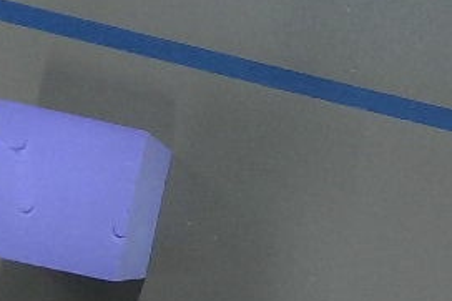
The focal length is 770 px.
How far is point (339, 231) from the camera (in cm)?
36.1
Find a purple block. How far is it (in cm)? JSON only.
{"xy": [67, 188], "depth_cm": 29.7}
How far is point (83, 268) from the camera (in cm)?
29.6
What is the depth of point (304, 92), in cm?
36.2
